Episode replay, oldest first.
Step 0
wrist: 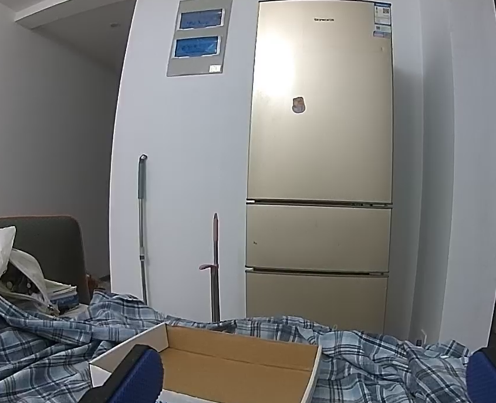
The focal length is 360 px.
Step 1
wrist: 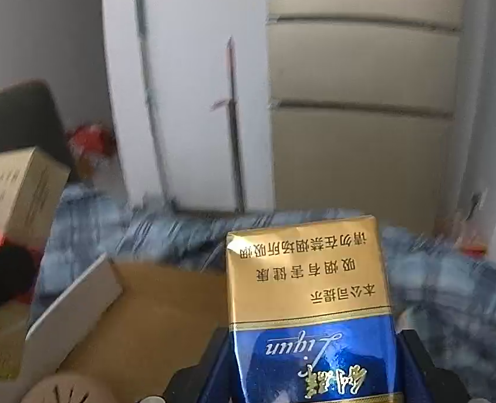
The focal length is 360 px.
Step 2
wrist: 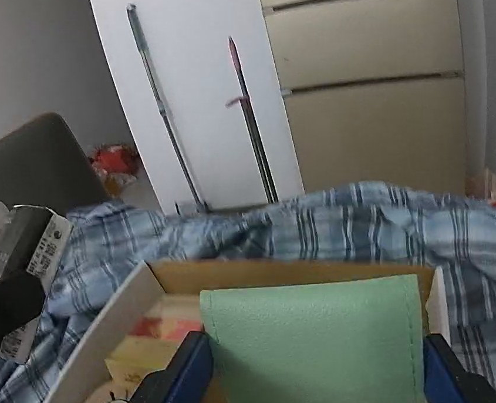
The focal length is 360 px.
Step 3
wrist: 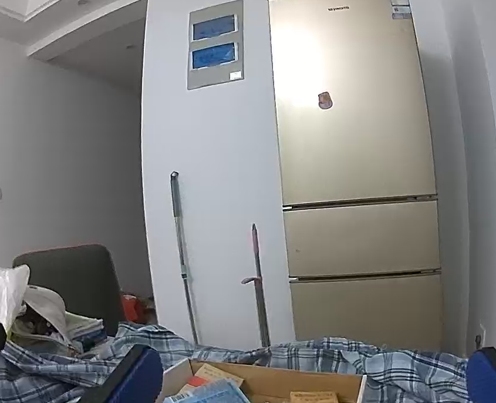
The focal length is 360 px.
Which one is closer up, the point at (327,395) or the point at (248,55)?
I'd say the point at (327,395).
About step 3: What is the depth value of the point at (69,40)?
Somewhere near 2.50 meters.
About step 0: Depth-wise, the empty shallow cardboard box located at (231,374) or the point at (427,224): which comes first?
The empty shallow cardboard box located at (231,374) is the nearer one.
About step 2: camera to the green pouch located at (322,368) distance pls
Maybe 0.10 meters.
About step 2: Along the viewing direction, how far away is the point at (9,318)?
The point at (9,318) sits about 0.11 meters away.
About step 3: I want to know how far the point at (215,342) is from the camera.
Somewhere near 1.90 meters.
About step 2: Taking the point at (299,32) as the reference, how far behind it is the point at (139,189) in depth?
My estimate is 1.83 meters.
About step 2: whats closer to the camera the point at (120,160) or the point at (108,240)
The point at (108,240) is in front.
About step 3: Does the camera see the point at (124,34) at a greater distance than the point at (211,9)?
yes
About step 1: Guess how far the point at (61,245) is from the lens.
0.35 meters, roughly.
